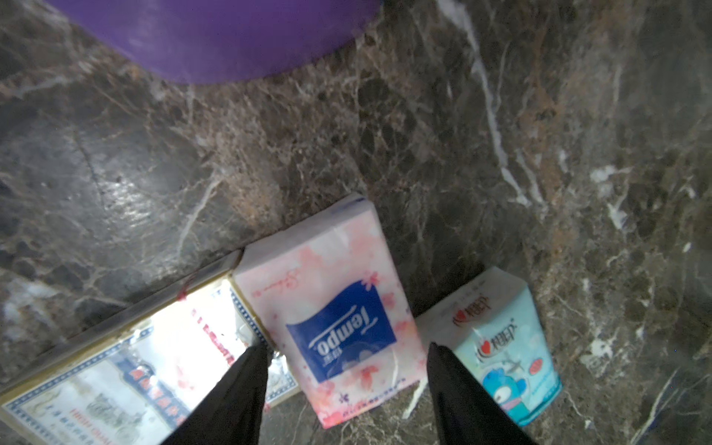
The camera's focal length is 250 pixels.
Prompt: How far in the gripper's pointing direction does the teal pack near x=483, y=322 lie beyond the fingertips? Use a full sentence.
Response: The along-axis distance from the fingertips to the teal pack near x=483, y=322 works out to 1.4 centimeters.

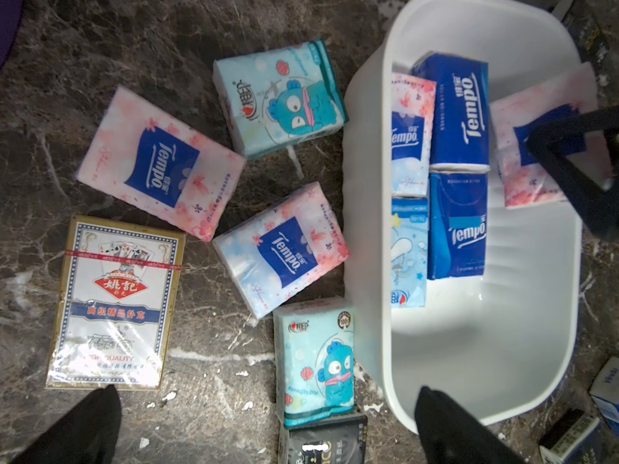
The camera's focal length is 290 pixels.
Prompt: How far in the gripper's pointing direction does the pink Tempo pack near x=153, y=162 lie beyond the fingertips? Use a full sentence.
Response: The along-axis distance from the fingertips to the pink Tempo pack near x=153, y=162 works out to 9.2 centimeters.

